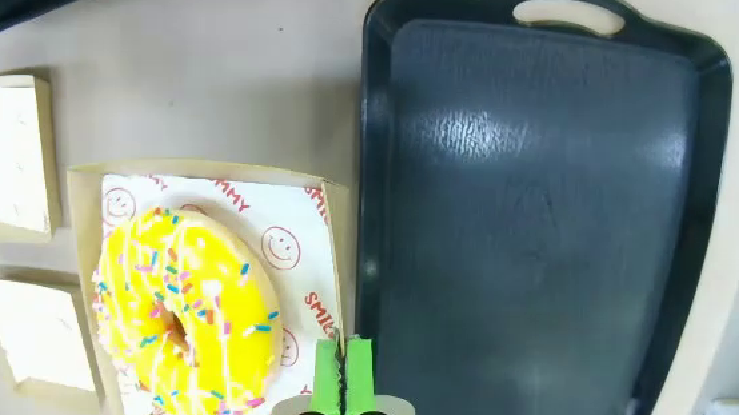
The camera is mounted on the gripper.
For my lab report, what is the width of the yellow donut?
Answer: About 8.1 cm.
